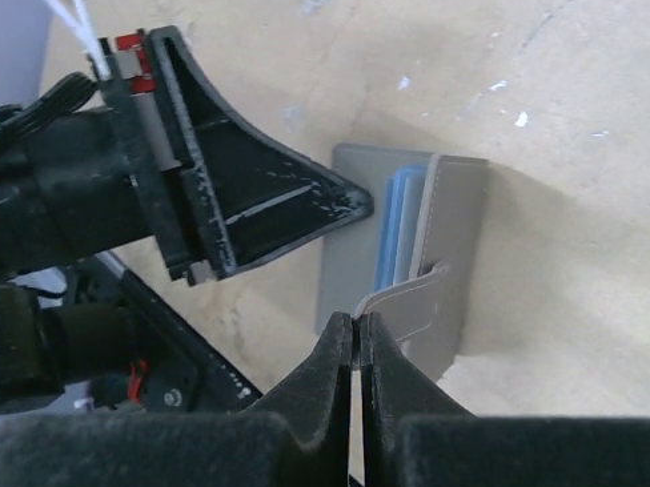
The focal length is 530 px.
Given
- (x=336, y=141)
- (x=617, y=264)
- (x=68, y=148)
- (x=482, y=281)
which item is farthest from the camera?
(x=336, y=141)

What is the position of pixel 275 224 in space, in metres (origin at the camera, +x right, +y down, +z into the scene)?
(-0.022, -0.009, 0.241)

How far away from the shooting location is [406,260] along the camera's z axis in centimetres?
23.5

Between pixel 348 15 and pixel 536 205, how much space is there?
159mm

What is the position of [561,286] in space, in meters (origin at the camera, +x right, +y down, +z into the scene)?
(0.111, 0.020, 0.237)

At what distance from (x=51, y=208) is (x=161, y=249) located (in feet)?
0.137

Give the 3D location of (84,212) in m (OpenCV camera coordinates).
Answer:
(-0.091, -0.012, 0.205)

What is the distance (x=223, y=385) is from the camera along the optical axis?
1.271 feet

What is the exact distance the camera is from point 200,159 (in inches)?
8.30

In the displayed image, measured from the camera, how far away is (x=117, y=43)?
7.56 inches

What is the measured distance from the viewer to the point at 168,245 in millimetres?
206

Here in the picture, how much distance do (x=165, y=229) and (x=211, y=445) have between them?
18.0cm

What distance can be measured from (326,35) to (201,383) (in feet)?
0.861

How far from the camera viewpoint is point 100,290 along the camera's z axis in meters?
0.479

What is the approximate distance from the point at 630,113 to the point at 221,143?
0.175 metres

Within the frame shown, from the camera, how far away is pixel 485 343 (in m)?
0.262

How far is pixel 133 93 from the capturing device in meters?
0.196

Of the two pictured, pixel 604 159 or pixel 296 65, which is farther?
pixel 296 65

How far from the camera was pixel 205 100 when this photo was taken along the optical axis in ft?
0.696

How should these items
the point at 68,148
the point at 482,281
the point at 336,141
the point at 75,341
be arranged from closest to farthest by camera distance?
the point at 68,148, the point at 482,281, the point at 336,141, the point at 75,341

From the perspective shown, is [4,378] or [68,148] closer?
[68,148]

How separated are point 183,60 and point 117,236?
0.074 m
